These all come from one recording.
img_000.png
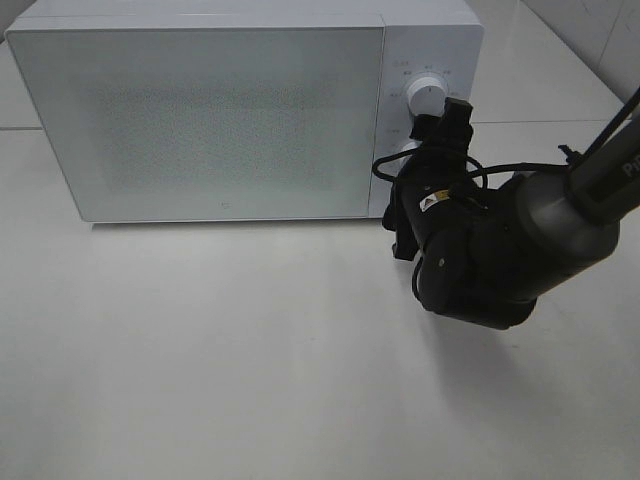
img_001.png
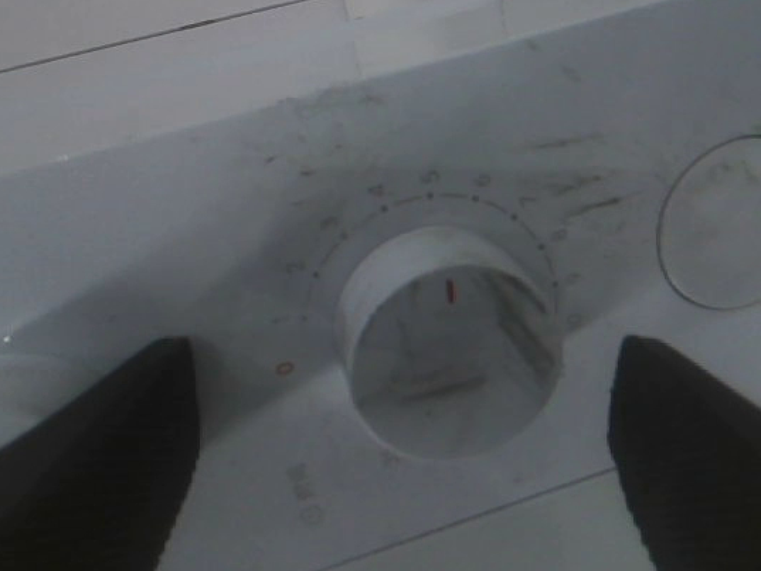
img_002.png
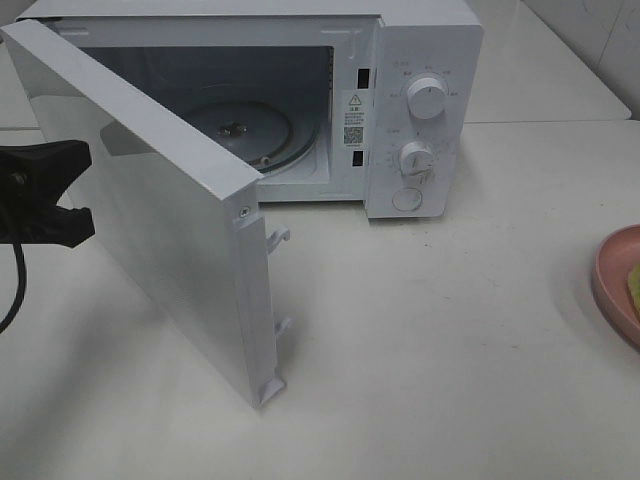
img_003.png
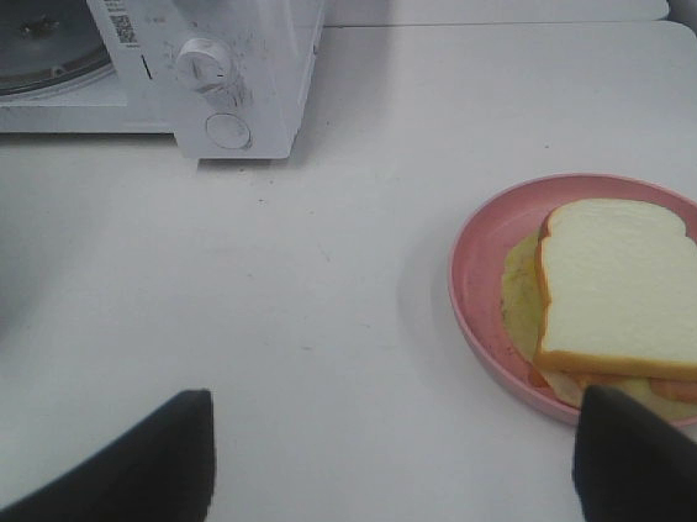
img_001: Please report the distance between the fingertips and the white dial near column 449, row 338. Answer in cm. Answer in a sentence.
Measured from the fingertips, the white dial near column 449, row 338 is 1.3 centimeters away.
